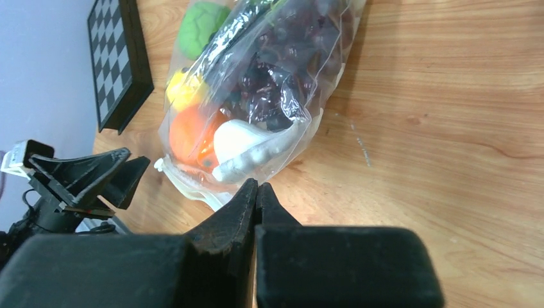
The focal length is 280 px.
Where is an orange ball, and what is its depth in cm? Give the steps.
Position in the image: (193, 129)
Endpoints: (190, 165), (200, 113)
Span in the image = sqrt((200 - 190)^2 + (165 - 113)^2) = 53 px
Real span: about 4.4 cm
Distance = focal length * real span / span in the image = 280 * 4.4 / 53 = 23.2 cm
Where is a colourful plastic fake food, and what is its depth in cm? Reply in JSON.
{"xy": [206, 15], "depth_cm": 28.7}
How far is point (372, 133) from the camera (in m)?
0.220
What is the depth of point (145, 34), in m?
0.514
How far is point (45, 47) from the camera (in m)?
0.597
